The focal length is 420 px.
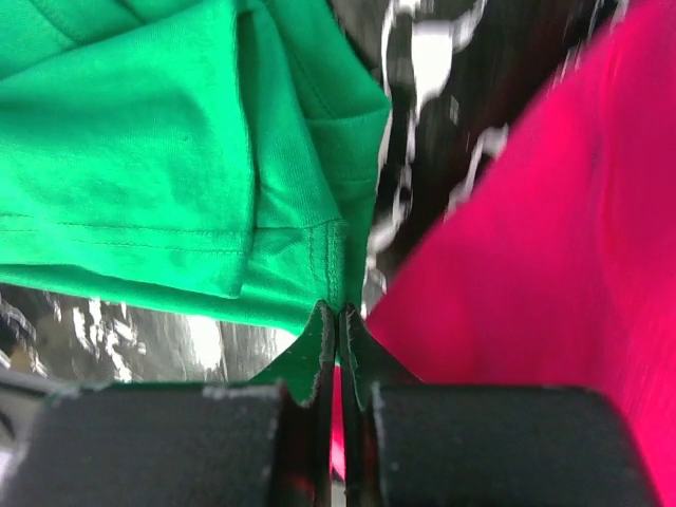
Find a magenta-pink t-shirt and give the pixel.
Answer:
[549, 211]

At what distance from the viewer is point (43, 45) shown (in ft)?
0.519

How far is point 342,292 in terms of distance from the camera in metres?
0.157

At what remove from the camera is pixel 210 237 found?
16.9cm

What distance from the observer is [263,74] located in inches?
5.53

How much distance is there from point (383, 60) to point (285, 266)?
0.083 m

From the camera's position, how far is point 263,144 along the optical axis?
14.8 centimetres

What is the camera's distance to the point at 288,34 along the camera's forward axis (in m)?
0.136

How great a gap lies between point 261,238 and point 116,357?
0.185 meters

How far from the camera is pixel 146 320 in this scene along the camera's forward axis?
9.81 inches

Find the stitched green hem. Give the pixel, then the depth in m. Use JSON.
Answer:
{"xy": [158, 158], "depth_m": 0.157}

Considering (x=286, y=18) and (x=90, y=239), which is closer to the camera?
(x=286, y=18)

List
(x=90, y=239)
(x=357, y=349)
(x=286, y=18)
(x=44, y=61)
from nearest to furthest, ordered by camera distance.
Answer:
(x=357, y=349), (x=286, y=18), (x=44, y=61), (x=90, y=239)

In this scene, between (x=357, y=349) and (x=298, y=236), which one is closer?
(x=357, y=349)

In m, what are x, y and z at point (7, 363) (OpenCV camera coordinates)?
(-0.264, 0.084, 0.323)

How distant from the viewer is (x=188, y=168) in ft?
0.517

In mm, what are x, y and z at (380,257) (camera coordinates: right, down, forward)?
(17, 0, 183)

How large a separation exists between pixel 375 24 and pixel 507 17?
40mm

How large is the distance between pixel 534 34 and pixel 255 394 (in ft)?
0.446
